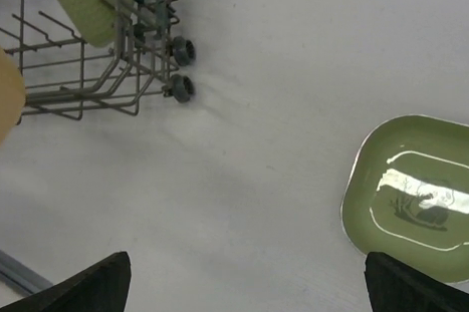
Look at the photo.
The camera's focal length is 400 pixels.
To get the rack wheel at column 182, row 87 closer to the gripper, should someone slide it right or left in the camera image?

right

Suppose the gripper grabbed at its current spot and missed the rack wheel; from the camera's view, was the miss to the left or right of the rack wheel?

right

